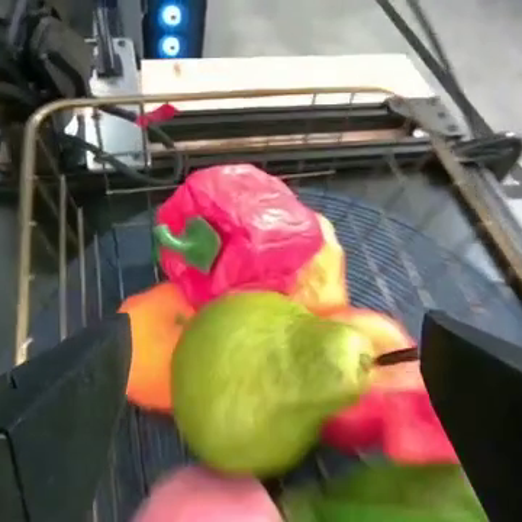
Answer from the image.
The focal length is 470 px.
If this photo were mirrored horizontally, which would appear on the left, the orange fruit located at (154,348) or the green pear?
The green pear.
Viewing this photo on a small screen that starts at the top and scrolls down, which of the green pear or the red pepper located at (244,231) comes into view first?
The red pepper.
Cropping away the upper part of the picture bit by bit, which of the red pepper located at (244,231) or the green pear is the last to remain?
The green pear.
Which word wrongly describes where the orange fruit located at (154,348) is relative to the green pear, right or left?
Right.
